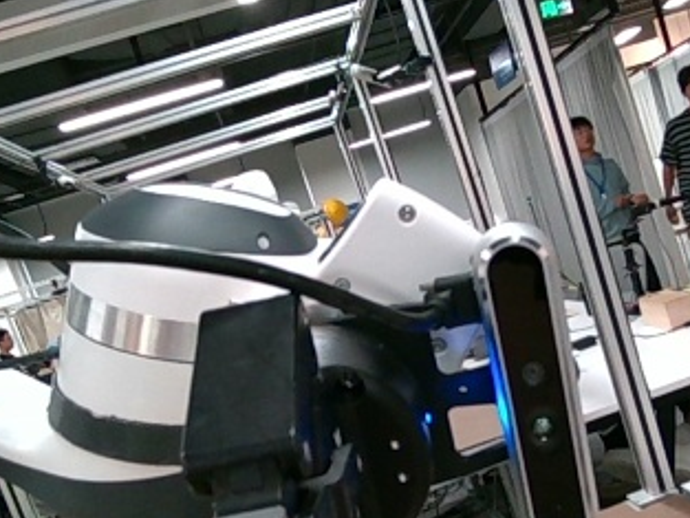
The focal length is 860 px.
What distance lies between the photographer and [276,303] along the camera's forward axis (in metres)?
0.248

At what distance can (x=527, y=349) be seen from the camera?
26.7cm

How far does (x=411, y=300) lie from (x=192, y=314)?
8.7cm

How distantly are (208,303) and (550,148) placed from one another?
40.23 inches

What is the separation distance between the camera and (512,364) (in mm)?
266

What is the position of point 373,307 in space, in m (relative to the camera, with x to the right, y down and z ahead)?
(0.009, 0.015, 0.268)

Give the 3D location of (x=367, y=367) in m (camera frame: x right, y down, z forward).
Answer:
(0.007, 0.035, 0.277)

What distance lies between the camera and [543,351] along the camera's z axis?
0.267m

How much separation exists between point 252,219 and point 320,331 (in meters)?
0.070

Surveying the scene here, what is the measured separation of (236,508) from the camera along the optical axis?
20.7 centimetres

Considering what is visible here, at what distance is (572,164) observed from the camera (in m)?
1.271

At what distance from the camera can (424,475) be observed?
276 mm

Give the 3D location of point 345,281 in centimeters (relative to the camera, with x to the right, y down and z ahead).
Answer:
(0.1, 0.9, 31.6)

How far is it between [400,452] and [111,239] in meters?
0.141

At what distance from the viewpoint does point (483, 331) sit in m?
0.286

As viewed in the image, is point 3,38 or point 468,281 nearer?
point 468,281

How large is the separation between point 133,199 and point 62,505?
13.9cm

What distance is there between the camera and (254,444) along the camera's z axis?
0.691 feet
